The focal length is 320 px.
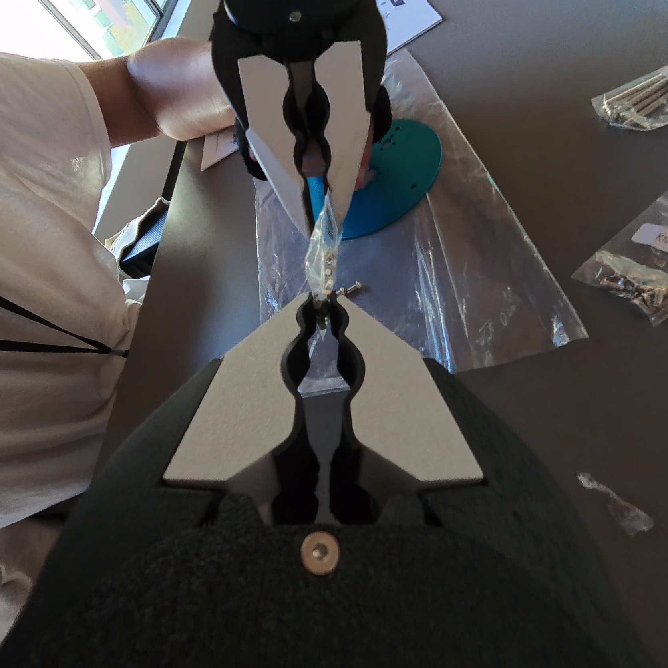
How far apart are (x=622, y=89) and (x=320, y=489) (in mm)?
275

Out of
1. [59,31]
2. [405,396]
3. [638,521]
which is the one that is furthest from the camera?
[59,31]

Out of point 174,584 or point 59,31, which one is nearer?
point 174,584

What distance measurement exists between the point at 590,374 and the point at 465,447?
107 millimetres

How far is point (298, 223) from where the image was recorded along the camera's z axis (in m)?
0.159

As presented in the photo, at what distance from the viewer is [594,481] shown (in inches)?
4.93

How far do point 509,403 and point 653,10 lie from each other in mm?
264

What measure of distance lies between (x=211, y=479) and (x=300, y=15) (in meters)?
0.217

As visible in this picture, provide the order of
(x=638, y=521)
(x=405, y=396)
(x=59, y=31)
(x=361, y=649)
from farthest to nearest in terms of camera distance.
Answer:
(x=59, y=31) → (x=638, y=521) → (x=405, y=396) → (x=361, y=649)

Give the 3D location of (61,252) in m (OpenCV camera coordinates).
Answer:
(-0.311, -0.093, 0.360)

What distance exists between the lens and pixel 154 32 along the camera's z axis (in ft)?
8.938

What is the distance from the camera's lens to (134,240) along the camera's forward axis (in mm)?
643

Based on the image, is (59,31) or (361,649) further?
(59,31)

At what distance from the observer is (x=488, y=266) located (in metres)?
0.179

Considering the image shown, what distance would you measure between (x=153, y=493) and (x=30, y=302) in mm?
397

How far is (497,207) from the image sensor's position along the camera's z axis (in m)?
0.192

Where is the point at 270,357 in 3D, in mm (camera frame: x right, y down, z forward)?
(-19, 7, 95)

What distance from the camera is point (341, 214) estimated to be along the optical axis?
160 mm

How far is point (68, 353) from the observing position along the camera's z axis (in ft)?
1.172

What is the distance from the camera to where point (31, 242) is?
33.1 centimetres

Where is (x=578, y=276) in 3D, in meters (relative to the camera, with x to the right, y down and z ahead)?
(0.116, -0.028, 0.156)

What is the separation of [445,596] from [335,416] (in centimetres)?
13.6

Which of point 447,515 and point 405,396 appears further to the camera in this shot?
point 405,396
